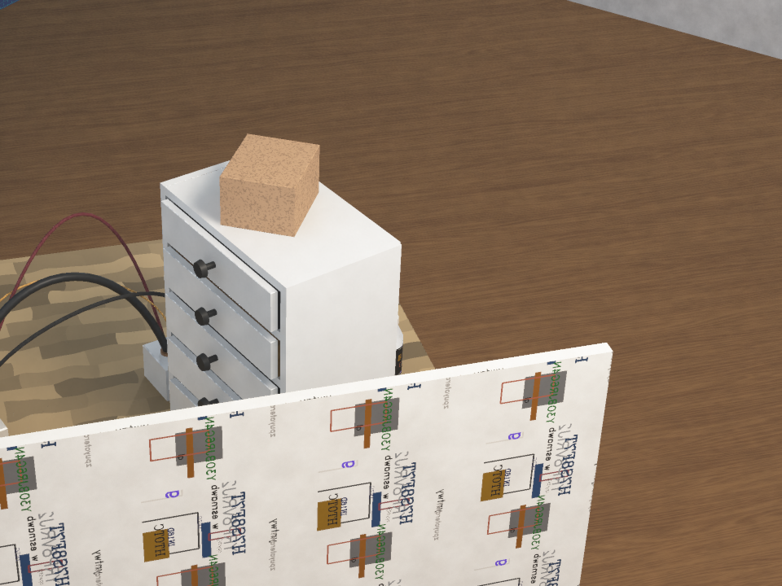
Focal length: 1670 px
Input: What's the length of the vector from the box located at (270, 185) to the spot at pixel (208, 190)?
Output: 0.17 m.
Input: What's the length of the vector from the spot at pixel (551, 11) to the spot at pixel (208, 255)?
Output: 3.73 m.
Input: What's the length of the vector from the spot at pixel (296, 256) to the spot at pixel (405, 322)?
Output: 0.65 m.
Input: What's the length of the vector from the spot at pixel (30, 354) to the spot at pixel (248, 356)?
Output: 0.60 m.
